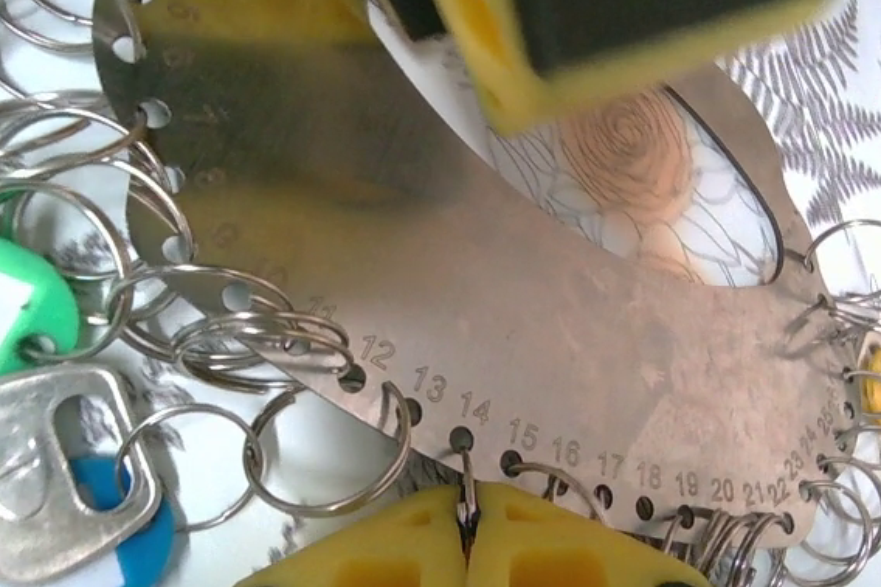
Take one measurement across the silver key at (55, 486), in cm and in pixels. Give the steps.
Actual size ~ 2.5 cm
Opposite edges: (14, 375), (84, 563)
Size in pixels = sqrt((84 - 14)**2 + (563 - 375)**2) = 201 px
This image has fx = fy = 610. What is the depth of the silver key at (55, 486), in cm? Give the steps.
Depth = focal length * actual size / size in pixels = 610 * 2.5 / 201 = 7.6 cm
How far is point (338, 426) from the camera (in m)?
0.093
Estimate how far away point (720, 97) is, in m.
0.153
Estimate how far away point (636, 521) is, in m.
0.107
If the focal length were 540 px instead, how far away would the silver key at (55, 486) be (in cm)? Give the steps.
Depth = focal length * actual size / size in pixels = 540 * 2.5 / 201 = 6.7 cm
